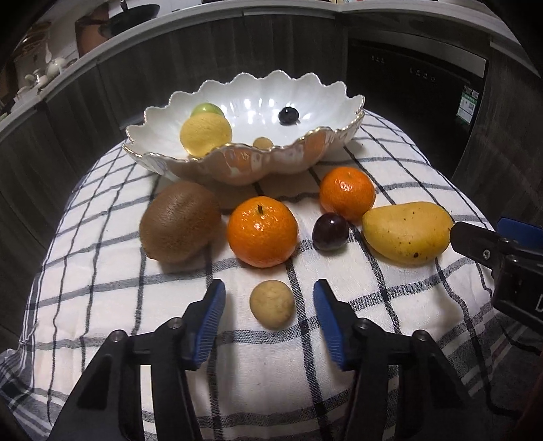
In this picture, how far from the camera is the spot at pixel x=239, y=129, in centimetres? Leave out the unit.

27.4

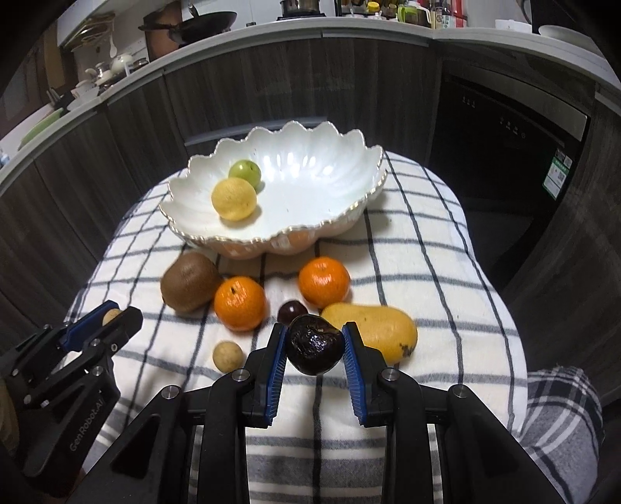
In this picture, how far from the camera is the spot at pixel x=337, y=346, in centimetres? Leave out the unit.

10.2

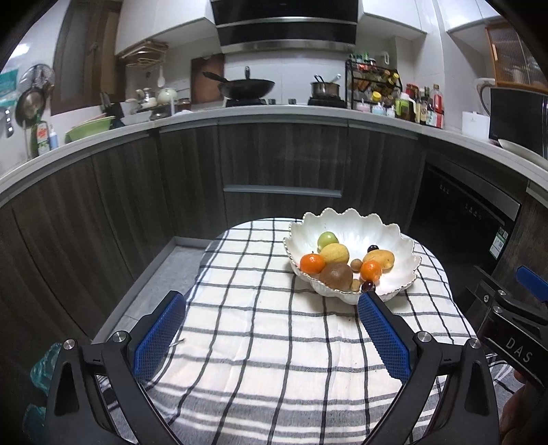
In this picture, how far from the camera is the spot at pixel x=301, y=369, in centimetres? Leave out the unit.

24.7

